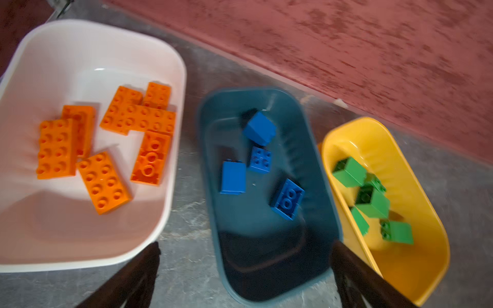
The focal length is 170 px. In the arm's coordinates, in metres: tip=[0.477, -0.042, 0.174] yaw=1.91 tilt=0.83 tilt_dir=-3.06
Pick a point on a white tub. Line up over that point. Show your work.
White tub: pixel (79, 53)
Spot straight below the gripper: (218, 235)
Error right in the image ≈ -0.186 m
Error up in the image ≈ 0.210 m
Image right, in the arm's axes = (cos(yaw), sin(yaw)) = (cos(1.91), sin(1.91)) = (-0.333, 0.943)
Image up, in the arm's axes = (-sin(yaw), cos(yaw)) = (-0.943, -0.333)
Move = error right * image right + error up * image up = -0.186 * (-0.333, 0.943) + 0.210 * (-0.943, -0.333) = (-0.136, -0.245) m
Target = tip + move = (0.477, -0.042) + (-0.136, -0.245) = (0.341, -0.287) m
Distance to move = sqrt((-0.136)^2 + (-0.245)^2) = 0.280 m
Already lined up (within 0.02 m)? 0.280 >= 0.02, so no
